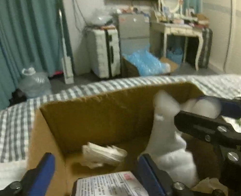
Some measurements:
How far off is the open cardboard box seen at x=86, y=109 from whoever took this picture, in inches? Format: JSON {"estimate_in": 7.0}
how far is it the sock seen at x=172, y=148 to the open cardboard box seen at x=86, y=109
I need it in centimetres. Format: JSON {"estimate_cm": 11.8}
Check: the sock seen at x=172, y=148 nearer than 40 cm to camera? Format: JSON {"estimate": true}
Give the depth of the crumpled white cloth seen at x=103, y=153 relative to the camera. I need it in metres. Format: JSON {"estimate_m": 0.184}
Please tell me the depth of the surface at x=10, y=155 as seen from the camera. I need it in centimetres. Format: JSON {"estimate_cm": 21.4}
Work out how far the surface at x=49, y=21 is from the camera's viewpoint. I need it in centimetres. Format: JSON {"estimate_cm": 157.4}
